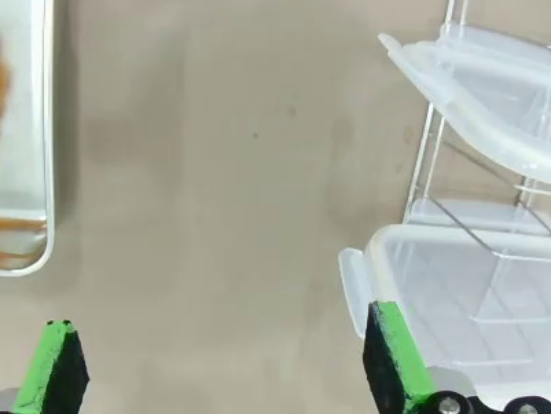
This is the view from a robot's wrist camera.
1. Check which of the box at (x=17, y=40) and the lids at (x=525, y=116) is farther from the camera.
lids
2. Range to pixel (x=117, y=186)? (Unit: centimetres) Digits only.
30.5
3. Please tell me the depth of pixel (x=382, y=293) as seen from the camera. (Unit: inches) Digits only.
10.1
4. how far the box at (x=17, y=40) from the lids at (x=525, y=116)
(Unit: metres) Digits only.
0.333
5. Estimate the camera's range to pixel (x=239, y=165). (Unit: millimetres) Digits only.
311
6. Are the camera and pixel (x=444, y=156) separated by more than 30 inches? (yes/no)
No
